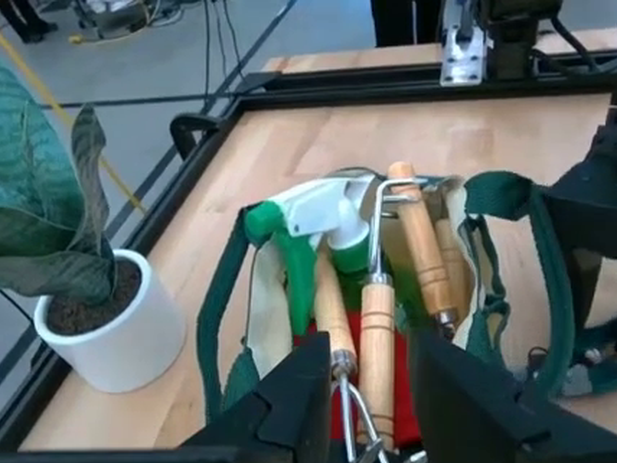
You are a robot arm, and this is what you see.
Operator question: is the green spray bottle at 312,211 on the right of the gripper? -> no
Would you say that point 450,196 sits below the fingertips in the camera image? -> no
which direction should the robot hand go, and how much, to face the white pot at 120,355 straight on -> left 6.4 inches, then down 5.0 inches
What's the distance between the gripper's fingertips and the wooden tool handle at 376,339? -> 4.4 inches
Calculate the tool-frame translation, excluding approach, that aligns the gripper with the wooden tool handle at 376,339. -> right 0.6 inches, then down 2.0 inches
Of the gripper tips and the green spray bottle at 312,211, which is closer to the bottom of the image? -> the gripper tips
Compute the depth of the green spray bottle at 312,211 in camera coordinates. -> 9.6 inches
